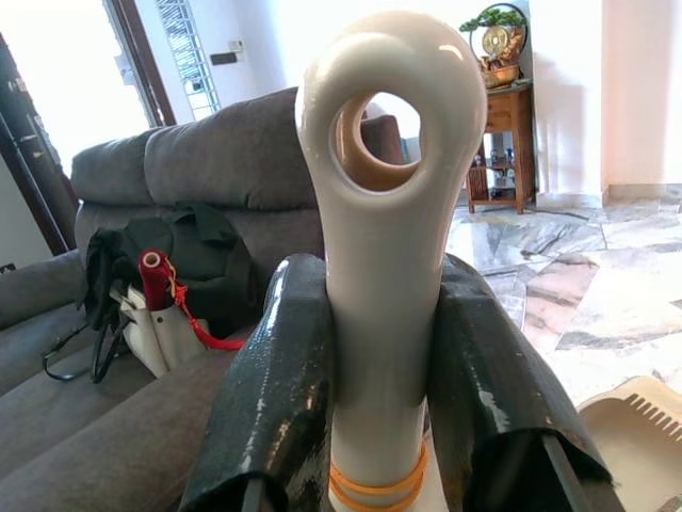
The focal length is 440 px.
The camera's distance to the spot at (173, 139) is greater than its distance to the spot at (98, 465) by 49cm.
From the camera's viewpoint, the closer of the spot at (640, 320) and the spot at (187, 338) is the spot at (187, 338).
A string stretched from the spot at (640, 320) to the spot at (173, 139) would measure 147cm.
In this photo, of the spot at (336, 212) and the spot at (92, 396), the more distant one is the spot at (92, 396).
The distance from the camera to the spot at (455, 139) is 6cm.
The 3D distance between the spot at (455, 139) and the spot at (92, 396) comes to 98cm.
